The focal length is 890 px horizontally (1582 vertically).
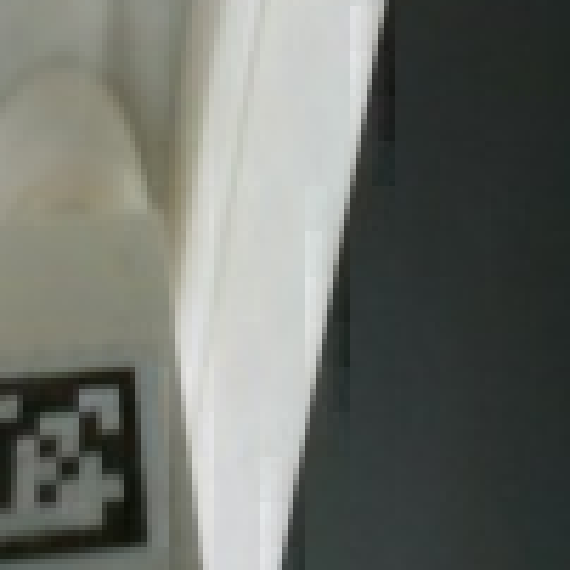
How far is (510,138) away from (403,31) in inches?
1.14

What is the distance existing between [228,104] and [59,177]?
2.9cm

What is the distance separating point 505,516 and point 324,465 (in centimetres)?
4.5

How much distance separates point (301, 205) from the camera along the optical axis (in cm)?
15.7

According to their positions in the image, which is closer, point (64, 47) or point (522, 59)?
point (64, 47)

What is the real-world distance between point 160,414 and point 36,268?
0.085 feet

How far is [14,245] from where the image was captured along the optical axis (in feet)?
0.419

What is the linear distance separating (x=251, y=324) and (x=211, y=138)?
21 millimetres

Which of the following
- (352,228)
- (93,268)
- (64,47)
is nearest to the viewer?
(93,268)

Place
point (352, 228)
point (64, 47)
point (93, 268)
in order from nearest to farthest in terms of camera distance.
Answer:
point (93, 268), point (64, 47), point (352, 228)

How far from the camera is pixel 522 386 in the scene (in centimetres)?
21.1

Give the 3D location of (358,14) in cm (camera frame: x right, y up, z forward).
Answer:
(1.2, 2.6, 15.1)

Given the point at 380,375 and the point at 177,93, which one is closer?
the point at 177,93

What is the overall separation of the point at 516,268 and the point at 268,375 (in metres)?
0.069

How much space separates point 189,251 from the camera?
15.3 cm

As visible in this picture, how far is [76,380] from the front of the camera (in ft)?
0.376

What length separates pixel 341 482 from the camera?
0.204 meters

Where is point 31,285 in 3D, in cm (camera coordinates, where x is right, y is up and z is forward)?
(-3.6, 0.0, 12.4)

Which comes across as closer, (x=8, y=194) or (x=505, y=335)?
(x=8, y=194)

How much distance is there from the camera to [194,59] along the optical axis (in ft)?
0.522

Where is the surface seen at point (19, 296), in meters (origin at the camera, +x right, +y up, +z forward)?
(-0.037, -0.001, 0.123)

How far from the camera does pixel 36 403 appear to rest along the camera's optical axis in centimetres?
11.1

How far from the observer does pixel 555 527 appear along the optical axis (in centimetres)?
22.2
